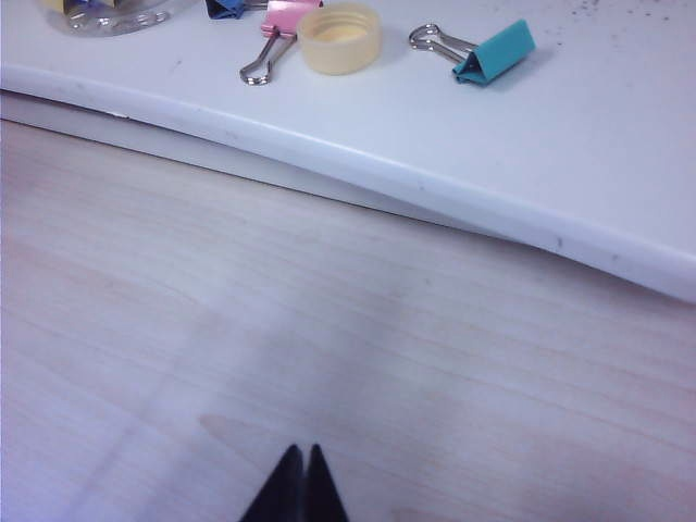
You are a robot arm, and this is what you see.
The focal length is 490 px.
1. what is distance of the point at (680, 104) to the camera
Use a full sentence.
The distance from the camera to the point at (680, 104) comes out to 16.0 cm.
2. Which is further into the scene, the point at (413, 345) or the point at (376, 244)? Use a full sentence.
For the point at (413, 345) versus the point at (376, 244), the deeper object is the point at (376, 244).
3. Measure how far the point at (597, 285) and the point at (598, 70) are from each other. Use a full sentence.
The real-world distance between the point at (597, 285) and the point at (598, 70) is approximately 7.8 cm.
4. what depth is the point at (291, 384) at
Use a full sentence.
By my estimate, the point at (291, 384) is 18.1 cm from the camera.
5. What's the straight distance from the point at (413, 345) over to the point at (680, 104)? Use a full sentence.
The distance of the point at (413, 345) from the point at (680, 104) is about 11.9 cm.
